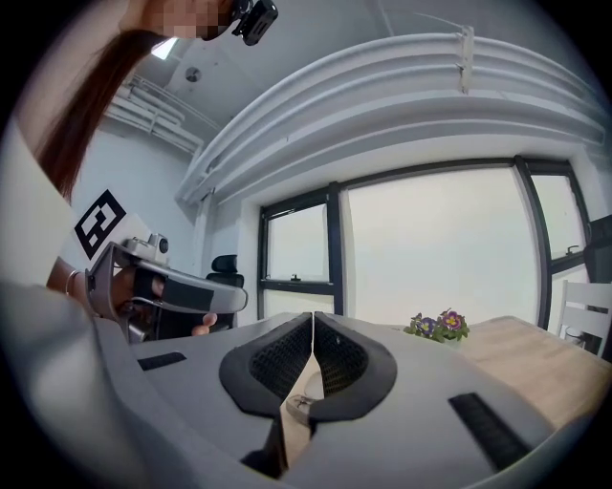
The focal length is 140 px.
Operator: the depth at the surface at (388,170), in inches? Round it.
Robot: Approximately 39 inches.
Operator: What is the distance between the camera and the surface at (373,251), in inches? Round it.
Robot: Approximately 41 inches.
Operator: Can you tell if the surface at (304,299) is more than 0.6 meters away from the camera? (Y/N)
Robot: Y.
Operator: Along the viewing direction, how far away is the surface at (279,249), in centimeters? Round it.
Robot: Approximately 150 centimeters.
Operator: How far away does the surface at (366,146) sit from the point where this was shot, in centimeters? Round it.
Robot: Approximately 82 centimeters.
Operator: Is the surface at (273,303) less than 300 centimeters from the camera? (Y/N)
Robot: Y.
